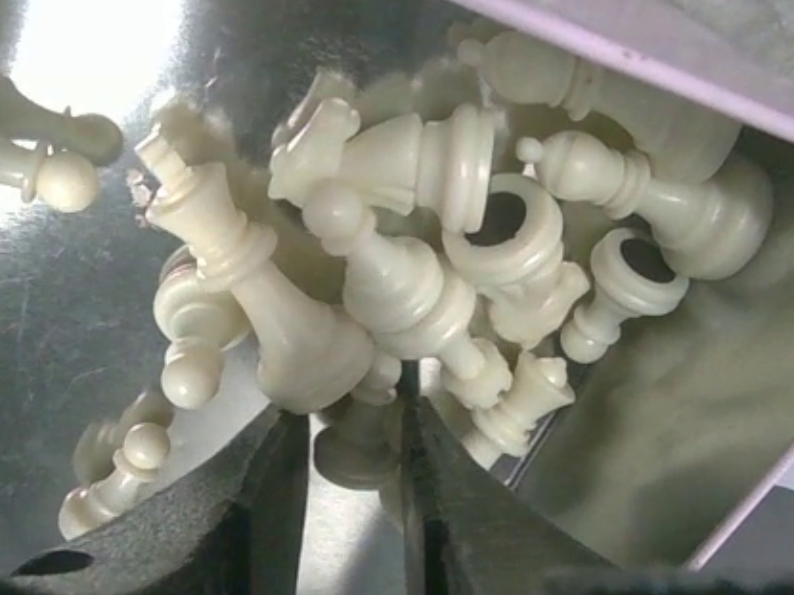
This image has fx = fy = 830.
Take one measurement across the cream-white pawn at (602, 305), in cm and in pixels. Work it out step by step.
True size ≈ 2.3 cm
Endpoints: (561, 345), (660, 252)
Size in pixels = √((660 - 561)² + (345 - 252)²) = 136 px
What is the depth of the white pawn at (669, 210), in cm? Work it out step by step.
True size ≈ 3.2 cm
Endpoints: (551, 192), (769, 226)
Size in pixels = √((769 - 551)² + (226 - 192)²) = 221 px
Distance = focal length × true size / size in pixels = 830 × 3.2 / 221 = 12.0 cm
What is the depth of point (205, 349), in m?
0.121
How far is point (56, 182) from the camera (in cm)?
10.8
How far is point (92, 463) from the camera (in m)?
0.152
